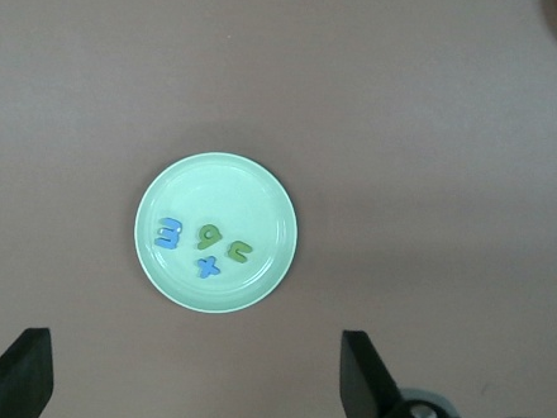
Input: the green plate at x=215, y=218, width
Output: About 7.9 inches.
